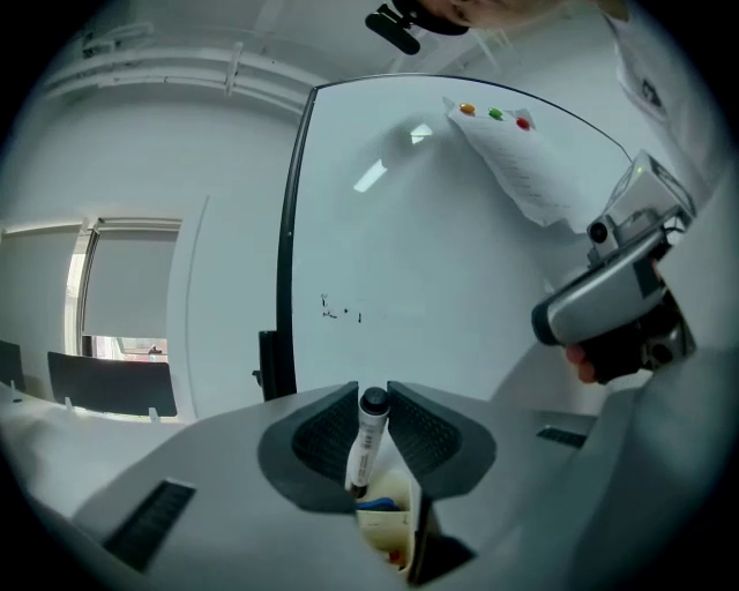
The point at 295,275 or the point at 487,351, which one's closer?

the point at 487,351

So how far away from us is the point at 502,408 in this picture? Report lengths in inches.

~5.6 inches

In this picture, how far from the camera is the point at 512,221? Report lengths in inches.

~6.5 inches

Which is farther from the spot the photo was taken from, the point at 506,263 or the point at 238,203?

the point at 238,203

